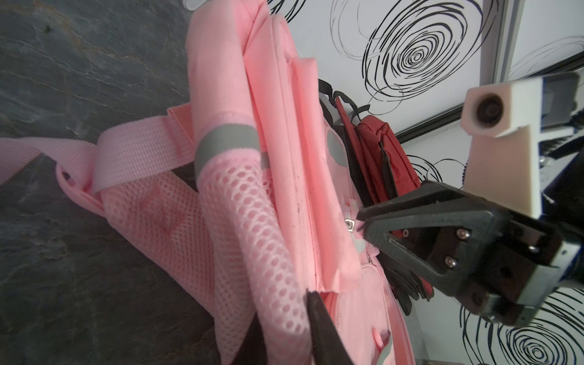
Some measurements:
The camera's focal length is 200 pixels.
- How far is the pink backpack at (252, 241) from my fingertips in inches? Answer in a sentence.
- The pink backpack at (252, 241) is located 1.7 inches from the end effector's fingertips.
